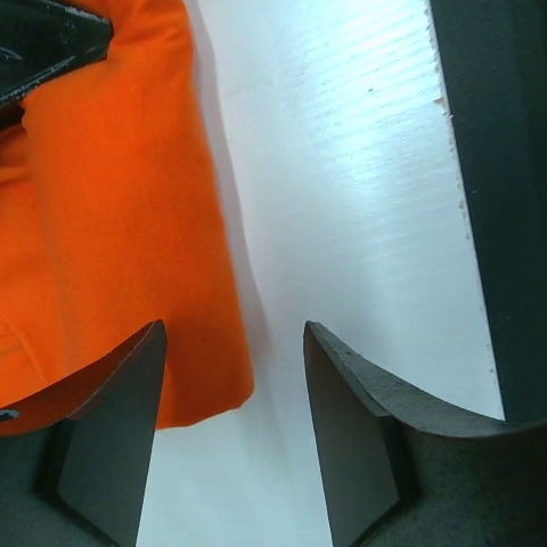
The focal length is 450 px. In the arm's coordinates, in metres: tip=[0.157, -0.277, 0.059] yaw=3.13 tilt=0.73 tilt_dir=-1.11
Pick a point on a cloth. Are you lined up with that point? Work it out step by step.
Cloth: at (84, 210)
Spot straight below the gripper: (278, 294)
Offset right in the image ≈ -0.066 m
Offset up in the image ≈ 0.038 m
Image right, in the arm's axes = (cos(yaw), sin(yaw)) = (cos(3.13), sin(3.13)) = (-1.000, 0.012)
Image up, in the arm's axes = (-sin(yaw), cos(yaw)) = (-0.012, -1.000)
Move = offset right × image right + offset up × image up = -0.066 × (-1.000, 0.012) + 0.038 × (-0.012, -1.000) = (0.066, -0.039) m
Target = tip + move = (0.157, -0.277) + (0.066, -0.039) = (0.223, -0.316) m
Distance to move = √(0.066² + (-0.039)²) = 0.077 m
Lined up (within 0.02 m)? 0.077 ≥ 0.02, so no
